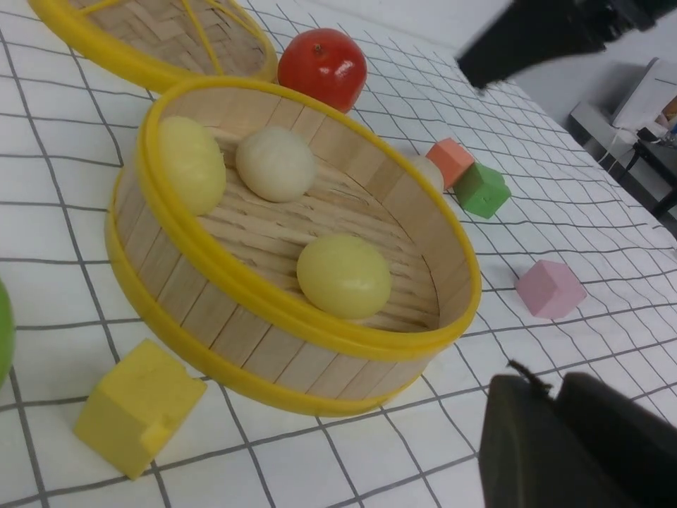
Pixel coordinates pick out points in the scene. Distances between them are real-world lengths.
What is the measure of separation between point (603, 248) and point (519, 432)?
0.690 metres

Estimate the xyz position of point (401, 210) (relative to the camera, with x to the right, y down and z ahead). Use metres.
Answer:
(0.046, -0.031, 0.466)

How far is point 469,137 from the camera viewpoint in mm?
754

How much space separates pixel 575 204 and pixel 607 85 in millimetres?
550

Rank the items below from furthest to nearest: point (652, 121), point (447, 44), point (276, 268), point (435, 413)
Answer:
point (652, 121) > point (447, 44) > point (435, 413) > point (276, 268)

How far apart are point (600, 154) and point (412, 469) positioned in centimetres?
100.0

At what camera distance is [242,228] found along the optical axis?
0.365 m

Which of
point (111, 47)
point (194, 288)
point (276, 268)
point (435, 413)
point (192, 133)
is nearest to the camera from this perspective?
point (194, 288)

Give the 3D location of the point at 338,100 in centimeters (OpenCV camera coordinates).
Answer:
(-0.1, -12.7, 53.0)

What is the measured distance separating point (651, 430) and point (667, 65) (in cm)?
129.2

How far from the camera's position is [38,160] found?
0.351 meters

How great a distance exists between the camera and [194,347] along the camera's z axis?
0.307m

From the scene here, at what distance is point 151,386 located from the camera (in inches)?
9.89

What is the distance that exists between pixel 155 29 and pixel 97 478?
1.141 ft

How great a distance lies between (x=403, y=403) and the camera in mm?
387

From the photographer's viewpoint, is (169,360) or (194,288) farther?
(194,288)

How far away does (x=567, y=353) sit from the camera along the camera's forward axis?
521 mm

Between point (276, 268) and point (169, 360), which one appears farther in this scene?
point (276, 268)

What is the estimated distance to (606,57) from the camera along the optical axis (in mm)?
1161

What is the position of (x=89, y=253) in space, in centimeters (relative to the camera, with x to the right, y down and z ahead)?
(-13.0, 0.0, 32.6)

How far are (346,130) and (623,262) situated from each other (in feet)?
1.411

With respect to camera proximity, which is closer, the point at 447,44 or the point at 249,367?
the point at 249,367

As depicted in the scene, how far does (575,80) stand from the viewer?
3.828 ft
